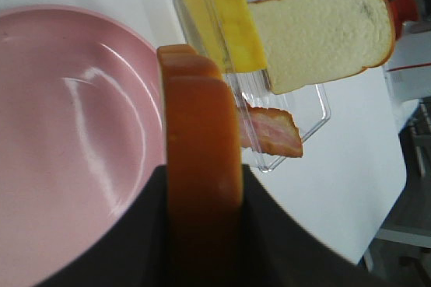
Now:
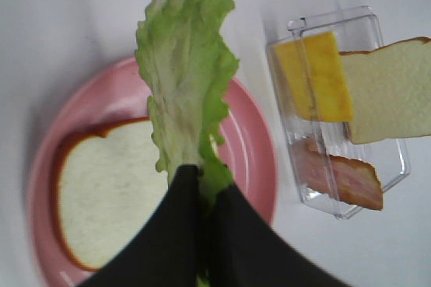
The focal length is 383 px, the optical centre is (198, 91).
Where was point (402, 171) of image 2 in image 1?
[323, 116]
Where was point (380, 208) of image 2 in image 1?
[301, 155]
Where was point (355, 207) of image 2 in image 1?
[278, 157]
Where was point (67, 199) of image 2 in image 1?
out of view
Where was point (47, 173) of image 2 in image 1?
out of view
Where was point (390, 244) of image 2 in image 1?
[318, 188]
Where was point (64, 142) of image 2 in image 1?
out of view
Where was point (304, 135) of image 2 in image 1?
hidden
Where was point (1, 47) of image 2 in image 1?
out of view
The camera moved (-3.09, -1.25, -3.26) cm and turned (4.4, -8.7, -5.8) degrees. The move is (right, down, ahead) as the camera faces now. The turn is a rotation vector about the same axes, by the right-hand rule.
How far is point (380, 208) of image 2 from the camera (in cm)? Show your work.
Match in image 1: (301, 155)
Lens distortion: small
With the camera's turn undone = (301, 155) rotated by (-4.4, 8.7, 5.8) degrees = (360, 204)
Disparity in x = 360 - 380 = -20 px
Pixels from centre = 360 - 198 = 162 px
Depth = (focal length * move right - pixels from centre * move ahead) / disparity = (383 * (-3.09) - 162 * (-3.26)) / (-20) = (-1183.47 - (-528.12)) / (-20) = -655.35 / (-20) = 32.8 cm
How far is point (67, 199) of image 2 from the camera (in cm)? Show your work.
Match in image 1: out of view, so can't triangulate
Depth by eye ≈ 25.2 cm
